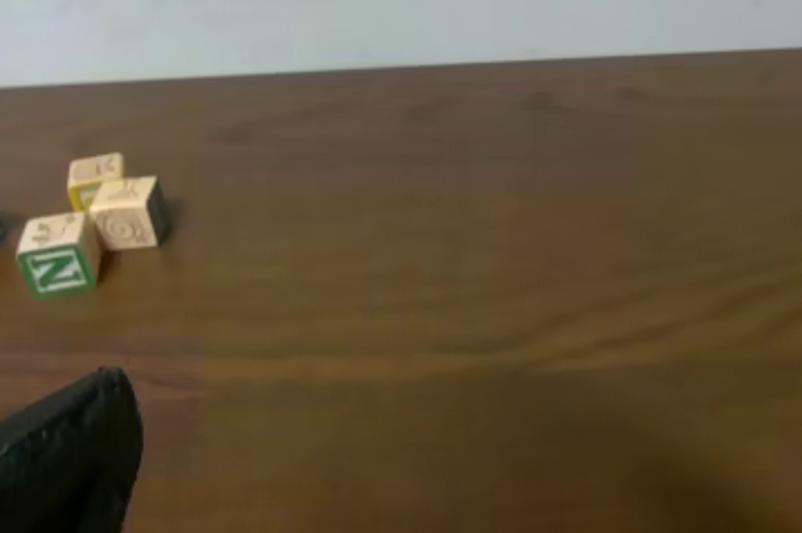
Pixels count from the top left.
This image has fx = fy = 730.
To be in line with the green-marked cube at column 59, row 254, the fingertips should slide 214 mm left.
The along-axis distance from the fingertips to the green-marked cube at column 59, row 254 works out to 236 mm.
